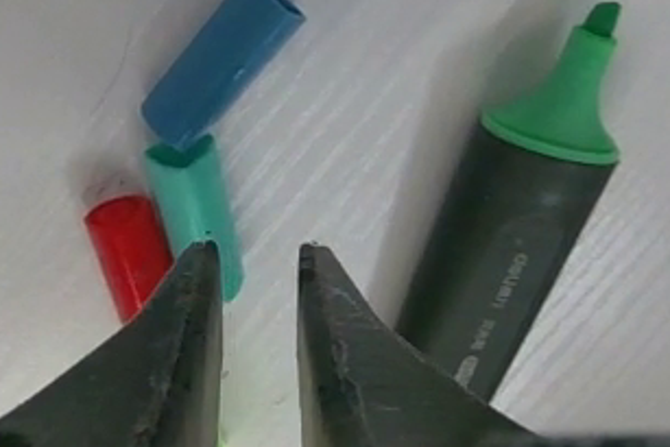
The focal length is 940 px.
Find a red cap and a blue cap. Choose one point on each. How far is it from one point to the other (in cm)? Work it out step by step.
Red cap: at (125, 225), depth ≈ 16.6 cm
Blue cap: at (254, 22), depth ≈ 15.2 cm
Difference across the image ≈ 4.1 cm
Depth difference = 16.6 - 15.2 = 1.4 cm
Total distance = √(difference across the image² + depth difference²) = √(4.1² + 1.4²) = 4.3 cm
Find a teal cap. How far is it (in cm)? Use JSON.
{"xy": [184, 171], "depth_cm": 15.9}
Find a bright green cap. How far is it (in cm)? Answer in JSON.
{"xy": [551, 123], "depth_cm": 16.4}
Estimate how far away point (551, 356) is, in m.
0.202
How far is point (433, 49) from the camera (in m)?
0.166
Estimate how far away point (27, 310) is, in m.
0.177
